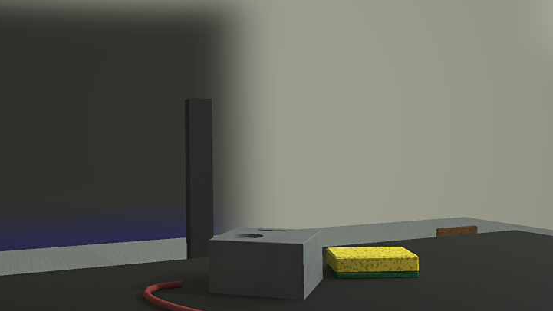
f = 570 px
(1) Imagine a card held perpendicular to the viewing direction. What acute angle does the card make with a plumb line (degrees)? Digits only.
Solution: 1
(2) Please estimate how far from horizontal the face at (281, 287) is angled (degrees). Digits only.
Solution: 90
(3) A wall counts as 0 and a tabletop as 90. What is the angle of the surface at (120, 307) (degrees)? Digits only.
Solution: 90
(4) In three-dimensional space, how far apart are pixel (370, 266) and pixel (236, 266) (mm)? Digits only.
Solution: 165
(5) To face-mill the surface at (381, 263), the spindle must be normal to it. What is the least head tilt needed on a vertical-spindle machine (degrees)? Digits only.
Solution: 90
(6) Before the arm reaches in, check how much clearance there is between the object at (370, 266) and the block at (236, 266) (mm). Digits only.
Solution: 14
